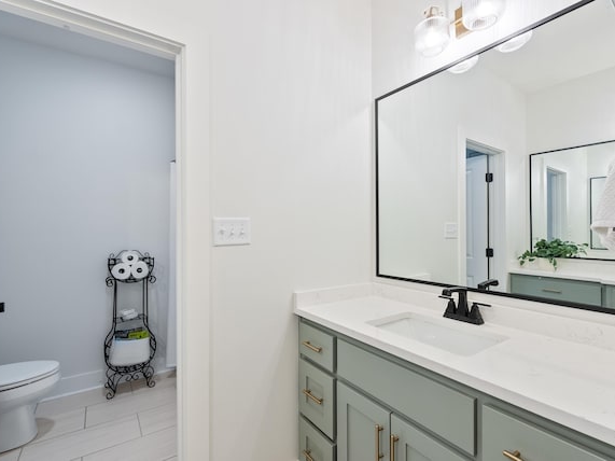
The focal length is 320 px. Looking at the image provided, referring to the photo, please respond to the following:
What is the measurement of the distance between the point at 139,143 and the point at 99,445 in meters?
2.10

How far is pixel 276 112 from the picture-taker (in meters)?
1.52

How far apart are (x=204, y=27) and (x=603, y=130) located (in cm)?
152

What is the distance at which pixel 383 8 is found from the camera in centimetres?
178

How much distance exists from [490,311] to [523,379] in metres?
0.52

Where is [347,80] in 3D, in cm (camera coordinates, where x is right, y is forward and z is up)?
(22, 176, 83)

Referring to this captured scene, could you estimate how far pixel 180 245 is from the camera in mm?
1307

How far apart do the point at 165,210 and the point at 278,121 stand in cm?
169

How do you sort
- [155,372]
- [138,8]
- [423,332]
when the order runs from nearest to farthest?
[138,8] < [423,332] < [155,372]

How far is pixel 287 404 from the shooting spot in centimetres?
155

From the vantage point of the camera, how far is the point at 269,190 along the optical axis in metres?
1.50

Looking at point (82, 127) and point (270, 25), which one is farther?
point (82, 127)

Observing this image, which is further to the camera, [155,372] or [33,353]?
[155,372]

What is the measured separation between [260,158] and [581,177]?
1226 millimetres

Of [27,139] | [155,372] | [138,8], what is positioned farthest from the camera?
[155,372]

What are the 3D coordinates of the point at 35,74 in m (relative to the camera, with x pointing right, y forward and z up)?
(-1.93, 2.31, 1.11)

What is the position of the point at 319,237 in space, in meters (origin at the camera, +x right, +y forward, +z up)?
(0.06, 1.66, -0.04)

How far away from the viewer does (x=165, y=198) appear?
9.08ft

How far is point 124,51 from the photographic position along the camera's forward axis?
2.41 meters

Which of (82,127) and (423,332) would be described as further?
(82,127)

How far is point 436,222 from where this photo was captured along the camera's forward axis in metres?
1.59

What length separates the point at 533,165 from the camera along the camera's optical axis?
122 centimetres

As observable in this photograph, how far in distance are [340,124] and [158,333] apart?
2282mm
